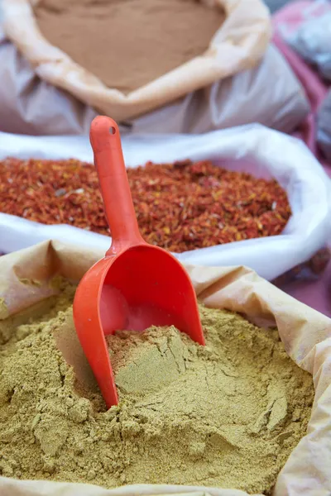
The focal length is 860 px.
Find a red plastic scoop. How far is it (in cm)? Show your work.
Position in the image: (126, 273)
Edge pixels: (111, 119), (116, 402)
Span in pixels = √((116 − 111)² + (402 − 119)²) = 283 px
Actual span ≈ 22.2 cm
Depth = focal length × actual span ÷ span in pixels = 860 × 22.2 ÷ 283 = 67.5 cm
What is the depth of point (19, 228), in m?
0.780
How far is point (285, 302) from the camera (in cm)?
67.2
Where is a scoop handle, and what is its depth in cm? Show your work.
Position in the image: (114, 183)
Edge pixels: (101, 116), (126, 246)
Span in pixels = √((126 − 101)² + (246 − 116)²) = 132 px
Actual span ≈ 10.0 cm
Depth = focal length × actual span ÷ span in pixels = 860 × 10.0 ÷ 132 = 65.2 cm
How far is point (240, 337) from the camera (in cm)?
68.2
